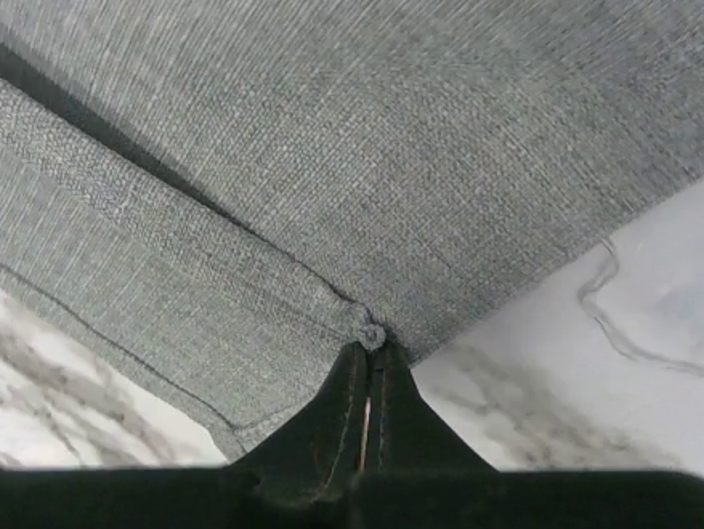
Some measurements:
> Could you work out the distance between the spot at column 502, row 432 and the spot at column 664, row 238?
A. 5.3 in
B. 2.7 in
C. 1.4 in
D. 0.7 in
B. 2.7 in
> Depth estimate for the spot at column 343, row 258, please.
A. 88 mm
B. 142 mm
B. 142 mm
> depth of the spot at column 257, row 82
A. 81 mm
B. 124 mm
B. 124 mm
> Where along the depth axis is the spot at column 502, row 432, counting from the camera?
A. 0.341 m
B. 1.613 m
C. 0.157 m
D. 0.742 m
C. 0.157 m
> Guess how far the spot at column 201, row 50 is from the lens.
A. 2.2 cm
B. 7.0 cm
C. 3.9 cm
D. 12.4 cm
D. 12.4 cm
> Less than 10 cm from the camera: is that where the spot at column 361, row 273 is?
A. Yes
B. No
B. No
